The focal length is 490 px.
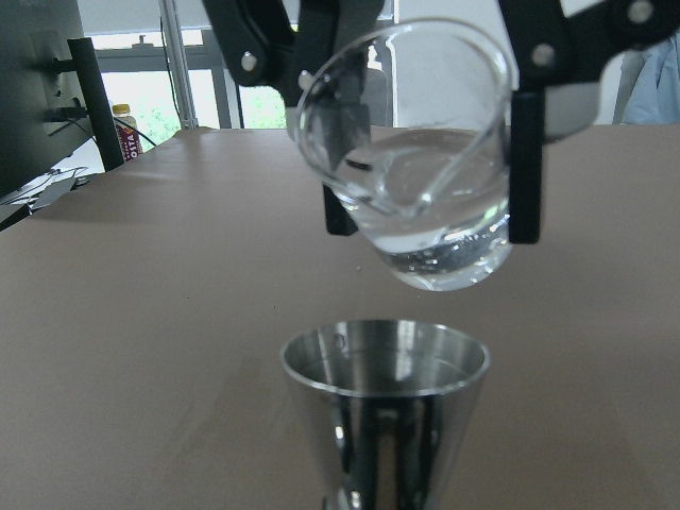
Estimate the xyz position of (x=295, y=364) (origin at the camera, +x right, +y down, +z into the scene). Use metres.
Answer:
(-0.011, 0.026, 0.119)

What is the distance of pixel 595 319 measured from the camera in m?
0.44

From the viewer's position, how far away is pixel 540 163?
11.4 centimetres

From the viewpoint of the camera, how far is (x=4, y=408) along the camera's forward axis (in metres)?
0.38

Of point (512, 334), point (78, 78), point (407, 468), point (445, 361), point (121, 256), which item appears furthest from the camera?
point (78, 78)

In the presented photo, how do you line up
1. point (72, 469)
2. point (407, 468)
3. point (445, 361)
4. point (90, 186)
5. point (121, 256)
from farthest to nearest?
point (90, 186), point (121, 256), point (72, 469), point (445, 361), point (407, 468)

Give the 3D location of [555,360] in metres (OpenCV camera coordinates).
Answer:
(0.172, 0.083, 0.396)

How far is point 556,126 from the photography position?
109 mm

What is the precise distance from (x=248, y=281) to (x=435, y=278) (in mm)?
424

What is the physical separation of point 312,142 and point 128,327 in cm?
40.5

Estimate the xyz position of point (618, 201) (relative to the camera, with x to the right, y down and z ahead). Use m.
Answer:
(0.390, -0.079, 0.692)

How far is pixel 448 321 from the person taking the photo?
45.1 cm

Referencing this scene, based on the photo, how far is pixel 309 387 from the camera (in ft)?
0.34

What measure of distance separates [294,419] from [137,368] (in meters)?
0.15

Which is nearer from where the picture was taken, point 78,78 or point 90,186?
point 90,186

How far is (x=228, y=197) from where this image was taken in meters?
0.78

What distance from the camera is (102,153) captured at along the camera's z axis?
0.95 meters

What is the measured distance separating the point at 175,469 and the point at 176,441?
24mm

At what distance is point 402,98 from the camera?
114 mm

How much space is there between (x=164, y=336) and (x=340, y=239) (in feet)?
0.82

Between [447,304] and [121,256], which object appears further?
[121,256]

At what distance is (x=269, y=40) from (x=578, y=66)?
0.07m
